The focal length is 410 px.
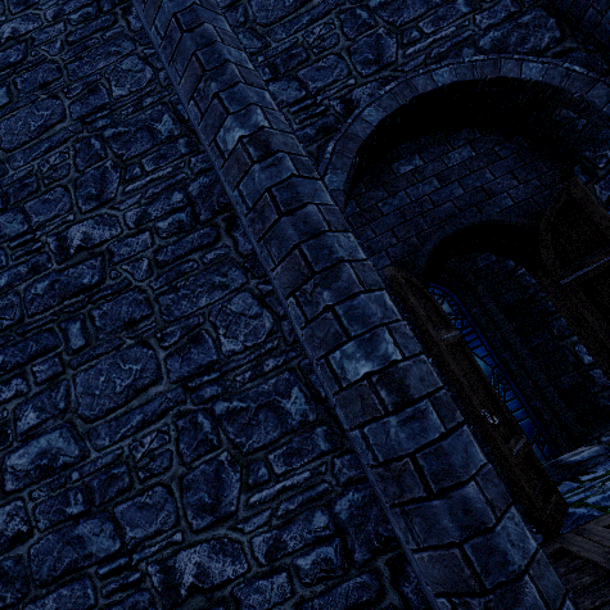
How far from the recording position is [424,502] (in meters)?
1.81

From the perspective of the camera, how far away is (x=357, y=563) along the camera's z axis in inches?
130

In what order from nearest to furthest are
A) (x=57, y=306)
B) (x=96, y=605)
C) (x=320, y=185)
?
1. (x=320, y=185)
2. (x=96, y=605)
3. (x=57, y=306)

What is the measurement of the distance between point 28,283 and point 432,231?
177 inches

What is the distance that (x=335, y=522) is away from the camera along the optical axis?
340 centimetres

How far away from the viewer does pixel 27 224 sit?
4.38m

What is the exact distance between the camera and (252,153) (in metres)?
2.31

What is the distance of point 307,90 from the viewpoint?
4.67m

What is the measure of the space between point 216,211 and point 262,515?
9.71 ft

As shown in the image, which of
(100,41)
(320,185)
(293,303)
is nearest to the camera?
(293,303)

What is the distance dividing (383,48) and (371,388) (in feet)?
14.4

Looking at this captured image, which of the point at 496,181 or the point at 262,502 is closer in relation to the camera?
the point at 262,502

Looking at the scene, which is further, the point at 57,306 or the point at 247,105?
the point at 57,306

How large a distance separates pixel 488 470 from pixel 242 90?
94.8 inches

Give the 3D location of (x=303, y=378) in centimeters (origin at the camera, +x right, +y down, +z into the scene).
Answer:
(-3, 67, 375)

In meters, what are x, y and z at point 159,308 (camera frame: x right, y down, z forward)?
(-1.47, 0.04, 4.01)

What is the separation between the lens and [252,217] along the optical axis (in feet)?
7.70

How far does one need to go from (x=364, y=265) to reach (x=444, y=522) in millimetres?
1229

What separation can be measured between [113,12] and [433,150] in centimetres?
452

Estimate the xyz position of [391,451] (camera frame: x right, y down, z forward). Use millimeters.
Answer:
(379, 662, 1894)

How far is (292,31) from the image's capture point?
4.93 m

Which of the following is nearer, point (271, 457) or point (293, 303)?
point (293, 303)

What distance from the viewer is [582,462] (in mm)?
4800
